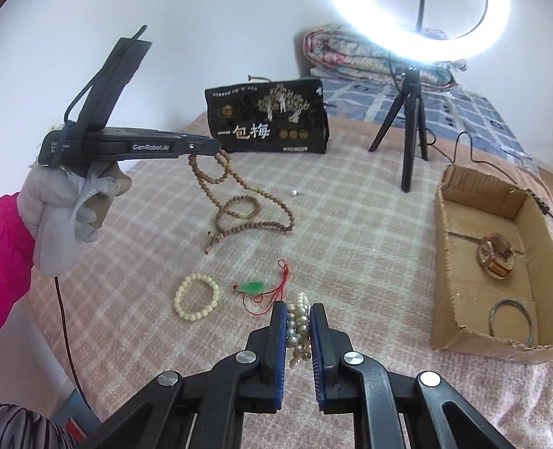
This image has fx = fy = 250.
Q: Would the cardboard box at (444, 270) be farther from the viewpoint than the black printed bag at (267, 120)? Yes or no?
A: No
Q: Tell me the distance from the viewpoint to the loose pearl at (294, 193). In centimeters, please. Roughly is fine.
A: 38 centimeters
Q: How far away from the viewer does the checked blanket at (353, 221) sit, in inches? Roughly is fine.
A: 13 inches
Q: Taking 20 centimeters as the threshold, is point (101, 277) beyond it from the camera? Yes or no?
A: Yes
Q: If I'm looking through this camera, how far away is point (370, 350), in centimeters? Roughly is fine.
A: 20 centimeters
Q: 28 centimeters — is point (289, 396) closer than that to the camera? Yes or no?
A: Yes
